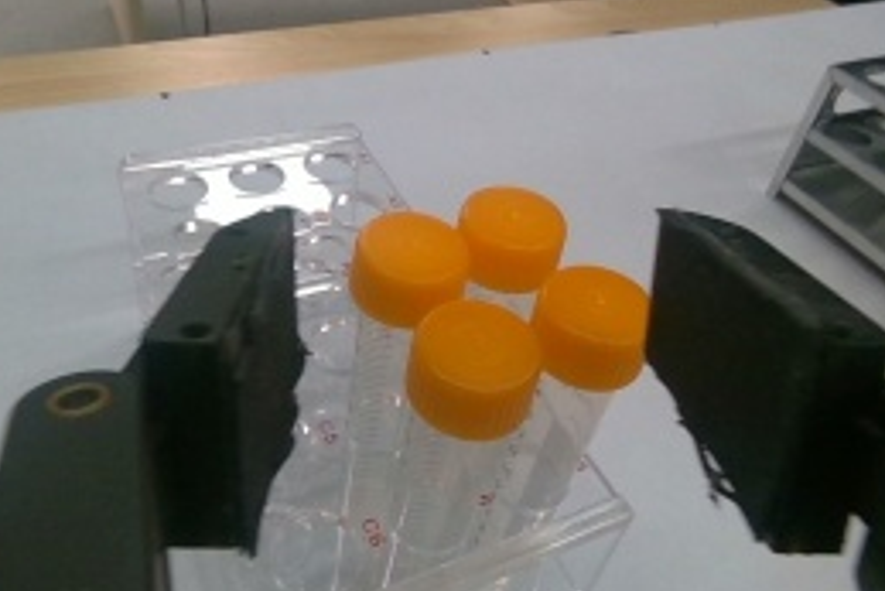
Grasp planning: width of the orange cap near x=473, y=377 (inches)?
0.8 inches
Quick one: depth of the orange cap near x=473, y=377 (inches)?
4.4 inches
